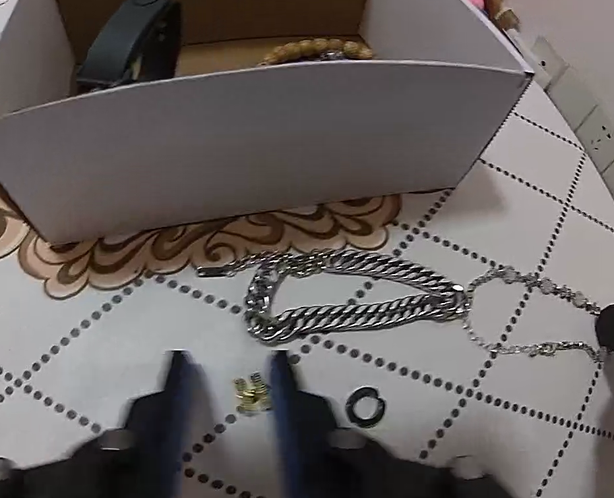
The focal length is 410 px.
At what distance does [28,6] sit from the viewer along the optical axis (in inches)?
4.39

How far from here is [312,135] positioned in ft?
0.403

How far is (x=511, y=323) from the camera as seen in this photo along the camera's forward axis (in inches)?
6.12

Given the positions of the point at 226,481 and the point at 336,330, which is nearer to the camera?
the point at 226,481

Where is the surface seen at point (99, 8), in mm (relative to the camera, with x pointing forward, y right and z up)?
(158, -97, 124)

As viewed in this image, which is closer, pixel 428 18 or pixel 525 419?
pixel 525 419

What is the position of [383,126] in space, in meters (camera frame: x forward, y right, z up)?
(0.128, 0.026, 0.040)

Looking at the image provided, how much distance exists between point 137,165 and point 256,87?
43 millimetres

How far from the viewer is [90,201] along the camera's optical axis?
0.391ft

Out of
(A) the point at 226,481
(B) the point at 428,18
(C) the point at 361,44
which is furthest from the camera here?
(C) the point at 361,44

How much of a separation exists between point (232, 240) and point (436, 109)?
0.088 m

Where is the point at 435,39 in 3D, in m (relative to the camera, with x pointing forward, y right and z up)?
(0.163, 0.063, 0.095)

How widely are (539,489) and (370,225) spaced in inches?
5.29

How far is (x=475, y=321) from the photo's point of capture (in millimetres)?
153

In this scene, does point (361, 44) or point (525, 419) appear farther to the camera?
point (361, 44)

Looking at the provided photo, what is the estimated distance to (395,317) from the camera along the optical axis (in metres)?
0.147

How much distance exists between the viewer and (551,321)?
16.0cm

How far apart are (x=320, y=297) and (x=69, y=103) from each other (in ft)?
0.342

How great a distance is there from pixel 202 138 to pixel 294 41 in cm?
13.6

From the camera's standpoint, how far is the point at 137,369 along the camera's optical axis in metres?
0.122

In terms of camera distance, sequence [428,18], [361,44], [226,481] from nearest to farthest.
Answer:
[226,481]
[428,18]
[361,44]

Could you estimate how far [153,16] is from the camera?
0.415 ft

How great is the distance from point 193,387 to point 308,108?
0.094 m
